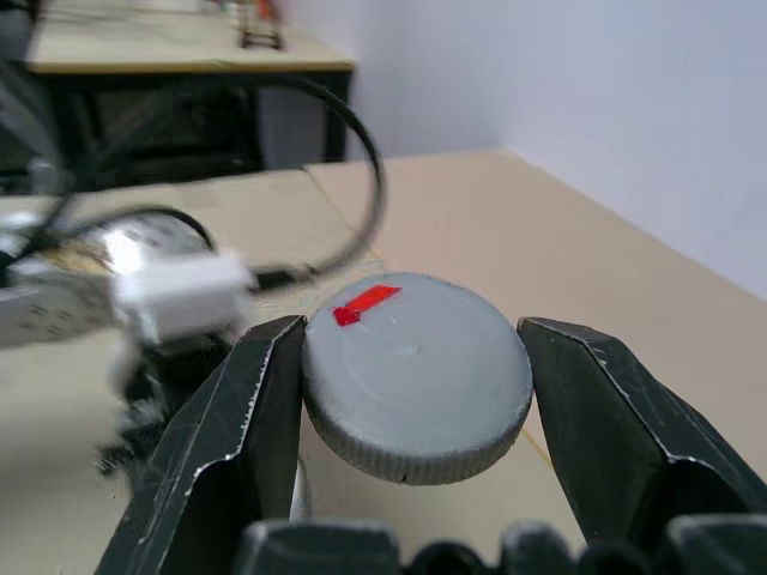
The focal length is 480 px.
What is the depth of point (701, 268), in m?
0.618
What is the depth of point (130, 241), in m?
0.225
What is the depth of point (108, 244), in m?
0.227
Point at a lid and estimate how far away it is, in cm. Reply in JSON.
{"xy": [416, 375], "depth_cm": 8.8}
